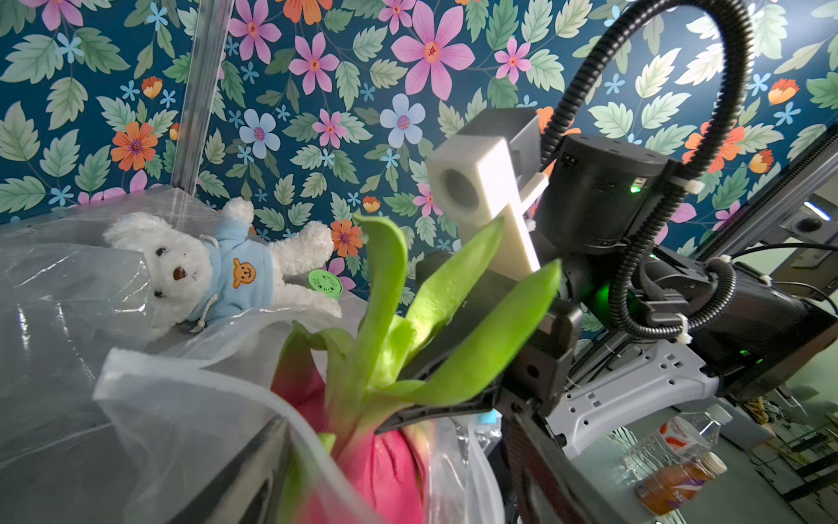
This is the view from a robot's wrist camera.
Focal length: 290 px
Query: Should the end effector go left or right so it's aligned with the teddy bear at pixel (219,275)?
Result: left
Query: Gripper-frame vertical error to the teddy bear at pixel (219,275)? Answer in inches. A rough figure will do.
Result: down by 4 in
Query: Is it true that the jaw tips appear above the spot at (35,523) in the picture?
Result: yes
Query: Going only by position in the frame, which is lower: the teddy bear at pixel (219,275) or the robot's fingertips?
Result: the robot's fingertips
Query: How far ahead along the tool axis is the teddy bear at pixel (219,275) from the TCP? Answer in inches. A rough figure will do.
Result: 11 in
